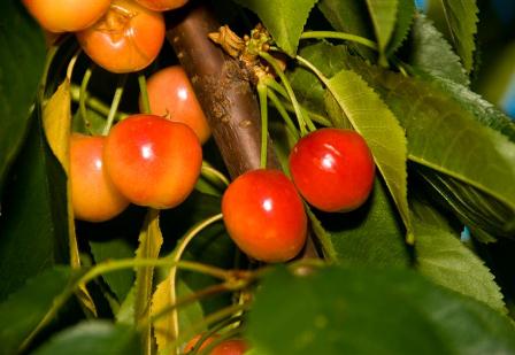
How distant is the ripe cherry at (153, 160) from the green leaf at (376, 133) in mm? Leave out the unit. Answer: 54
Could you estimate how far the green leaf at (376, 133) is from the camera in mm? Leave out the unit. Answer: 350
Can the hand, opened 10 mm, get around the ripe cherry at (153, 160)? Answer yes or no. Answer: No.
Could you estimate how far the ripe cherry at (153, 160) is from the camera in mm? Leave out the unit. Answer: 342
